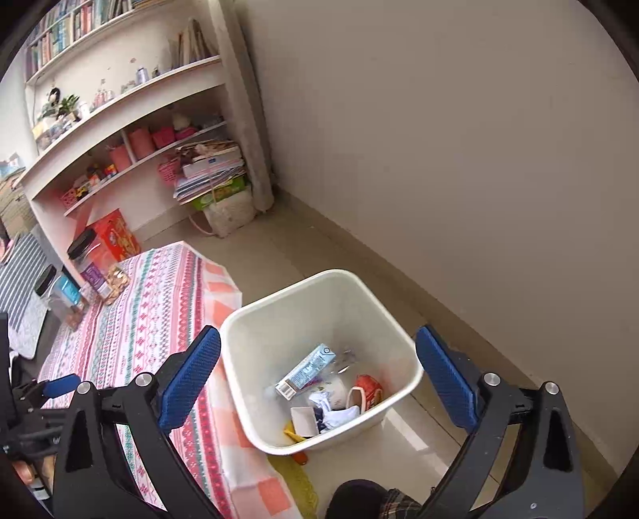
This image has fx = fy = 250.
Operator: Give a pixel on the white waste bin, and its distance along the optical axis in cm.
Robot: (240, 323), 35.5 cm
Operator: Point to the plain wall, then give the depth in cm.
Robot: (439, 140), 34.3 cm
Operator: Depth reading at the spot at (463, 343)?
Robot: 48.3 cm
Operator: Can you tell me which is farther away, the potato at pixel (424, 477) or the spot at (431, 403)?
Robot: I don't see a potato.
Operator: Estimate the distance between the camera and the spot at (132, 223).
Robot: 109.2 cm
